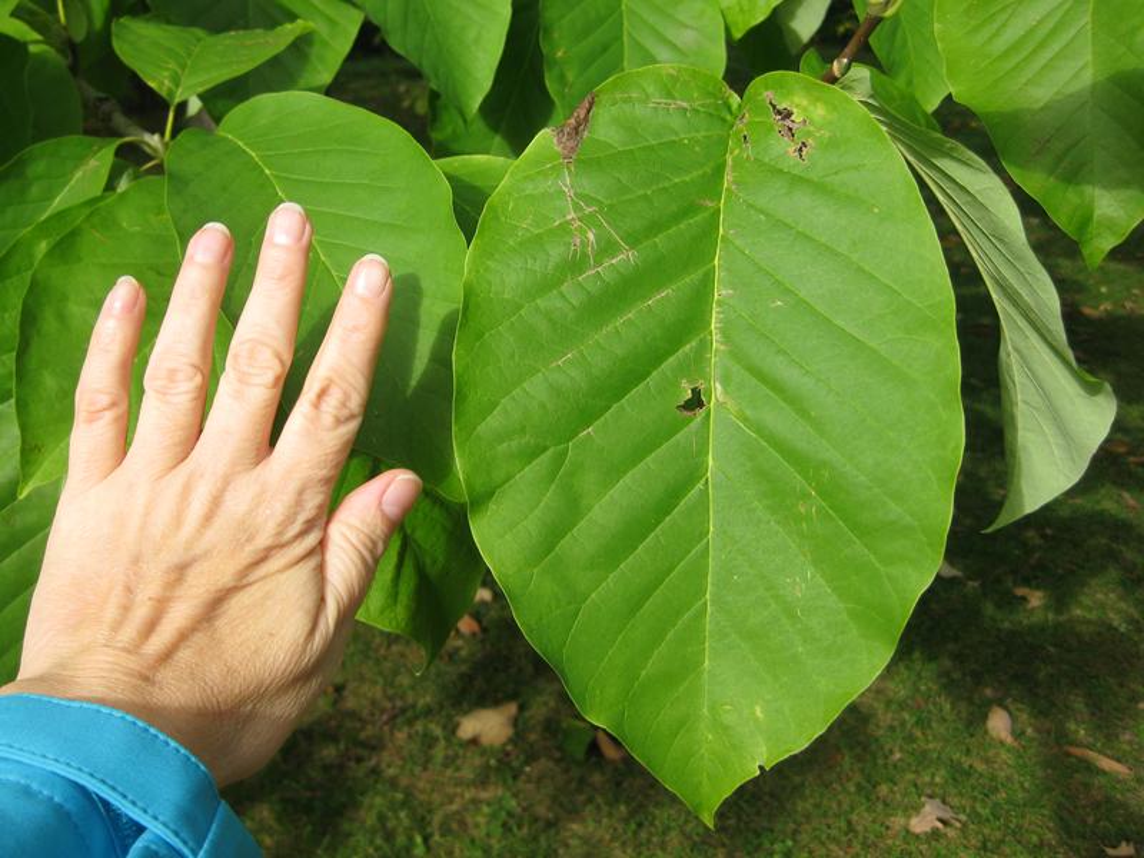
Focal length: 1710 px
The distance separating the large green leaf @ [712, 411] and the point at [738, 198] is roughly 78 mm.
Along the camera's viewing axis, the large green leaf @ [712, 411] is 600 mm out.
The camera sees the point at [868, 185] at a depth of 591 mm.
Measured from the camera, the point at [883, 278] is 587 mm away.
